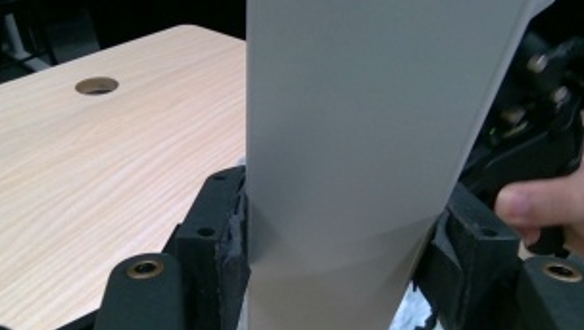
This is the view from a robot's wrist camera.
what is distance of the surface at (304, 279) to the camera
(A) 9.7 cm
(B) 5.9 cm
A

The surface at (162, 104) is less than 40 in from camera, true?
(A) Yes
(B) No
A

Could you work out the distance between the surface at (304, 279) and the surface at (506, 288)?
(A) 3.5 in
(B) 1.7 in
B

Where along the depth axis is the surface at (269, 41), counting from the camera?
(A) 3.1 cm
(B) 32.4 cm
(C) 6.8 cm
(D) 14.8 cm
C

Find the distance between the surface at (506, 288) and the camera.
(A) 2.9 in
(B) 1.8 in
A

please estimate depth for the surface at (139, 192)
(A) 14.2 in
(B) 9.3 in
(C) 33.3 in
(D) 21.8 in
A

